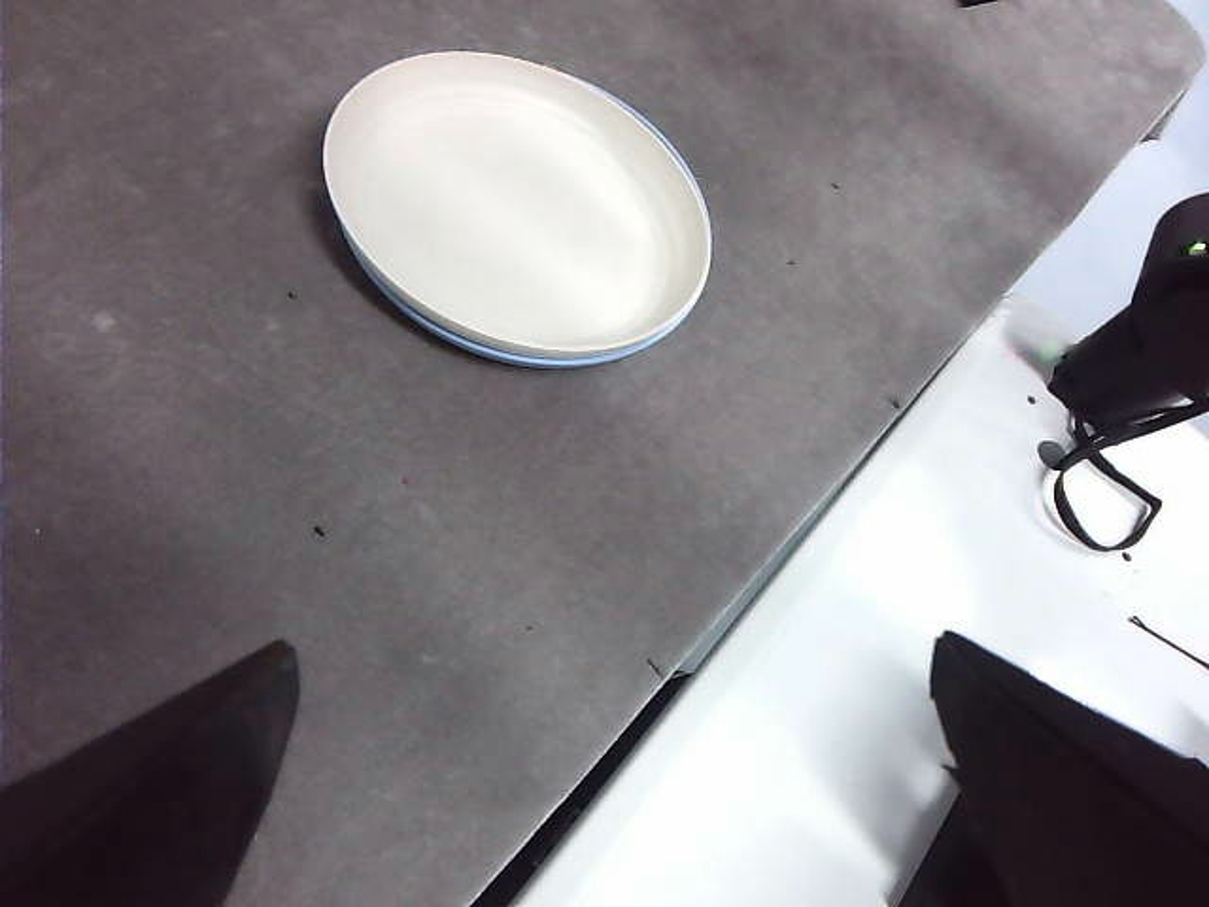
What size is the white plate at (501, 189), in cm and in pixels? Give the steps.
Physical span ≈ 20.2 cm
Edge pixels: (328, 131), (703, 281)
Span in the image = √((703 - 328)² + (281 - 131)²) = 404 px
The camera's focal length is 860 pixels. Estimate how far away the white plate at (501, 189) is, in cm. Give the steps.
Depth = focal length · physical span / span in the image = 860 · 20.2 / 404 = 43.0 cm
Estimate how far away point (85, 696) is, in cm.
31.7
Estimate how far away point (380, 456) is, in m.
0.390
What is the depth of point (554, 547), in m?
0.395
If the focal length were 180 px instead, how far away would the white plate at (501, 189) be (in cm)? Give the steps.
Depth = focal length · physical span / span in the image = 180 · 20.2 / 404 = 9.0 cm
